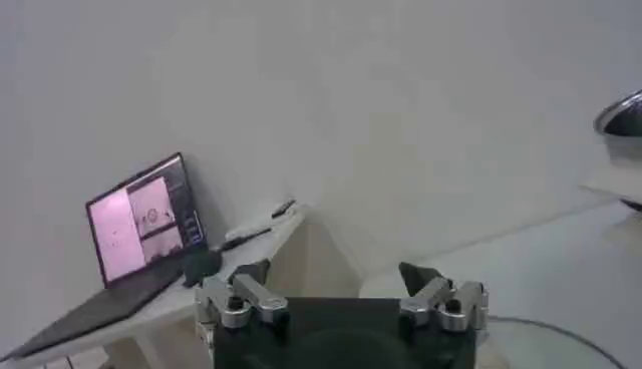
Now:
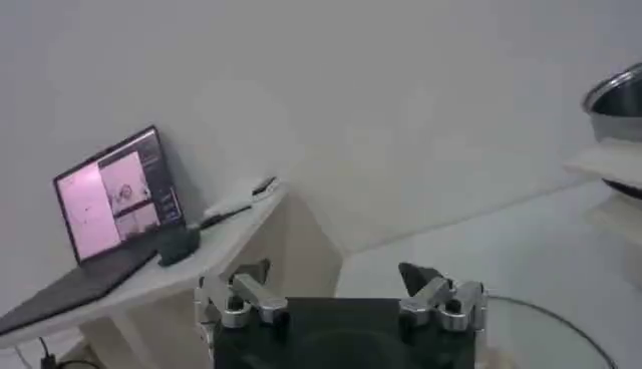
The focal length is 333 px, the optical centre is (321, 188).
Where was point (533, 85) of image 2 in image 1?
[547, 107]
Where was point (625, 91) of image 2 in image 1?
[638, 112]
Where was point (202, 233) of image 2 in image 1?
[223, 254]
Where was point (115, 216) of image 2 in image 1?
[142, 239]
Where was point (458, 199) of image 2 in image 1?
[477, 220]
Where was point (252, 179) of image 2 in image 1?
[271, 203]
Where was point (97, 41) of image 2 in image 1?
[131, 76]
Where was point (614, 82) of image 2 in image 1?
[626, 104]
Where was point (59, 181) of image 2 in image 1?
[91, 206]
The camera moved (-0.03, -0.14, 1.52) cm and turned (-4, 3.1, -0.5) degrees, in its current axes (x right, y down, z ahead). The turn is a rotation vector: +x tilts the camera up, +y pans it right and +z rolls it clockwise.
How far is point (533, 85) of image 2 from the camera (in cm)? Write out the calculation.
Match in image 1: (547, 107)
Lens distortion: small
Without the rotation = (547, 107) rotated by (4, -3.1, 0.5) degrees = (526, 87)
Shift in x = 526 - 533 = -7 px, too small to triangulate
Depth by eye: about 57.2 cm
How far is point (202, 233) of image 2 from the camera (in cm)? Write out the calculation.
Match in image 1: (223, 254)
Lens distortion: small
Without the rotation = (223, 254) rotated by (4, -3.1, 0.5) degrees = (204, 230)
Shift in y = 230 - 233 = -3 px, too small to triangulate
Depth by eye: about 62.2 cm
